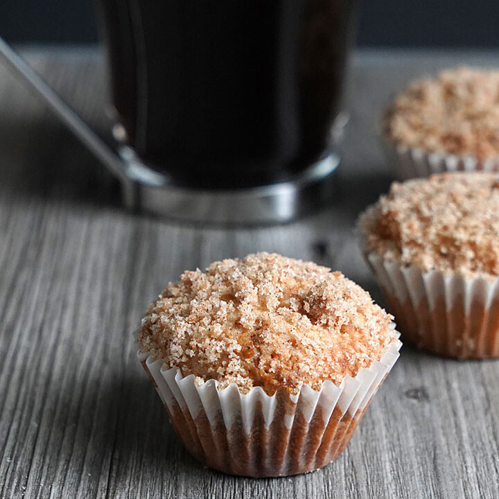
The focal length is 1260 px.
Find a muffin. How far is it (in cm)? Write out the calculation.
Position in the image: (266, 361)
Edge pixels: (139, 359), (393, 363)
Apparent size = sqrt((393 - 139)^2 + (363 - 359)^2) = 254 px
Actual size: about 6.5 cm
Depth = focal length * actual size / apparent size = 1260 * 6.5 / 254 = 32.2 cm
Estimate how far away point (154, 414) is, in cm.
36.0
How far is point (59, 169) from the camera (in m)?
0.509
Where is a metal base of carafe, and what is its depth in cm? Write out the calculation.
Position in the image: (229, 202)
Edge pixels: (125, 197), (330, 195)
Apparent size = sqrt((330 - 125)^2 + (197 - 195)^2) = 205 px
Actual size: about 7.6 cm
Depth = focal length * actual size / apparent size = 1260 * 7.6 / 205 = 46.7 cm
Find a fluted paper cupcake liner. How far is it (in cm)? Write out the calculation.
Position in the image: (267, 420)
Edge pixels: (171, 422), (362, 414)
Apparent size = sqrt((362 - 171)^2 + (422 - 414)^2) = 191 px
Actual size: about 4.9 cm
Depth = focal length * actual size / apparent size = 1260 * 4.9 / 191 = 32.3 cm
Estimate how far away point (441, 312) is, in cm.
37.5
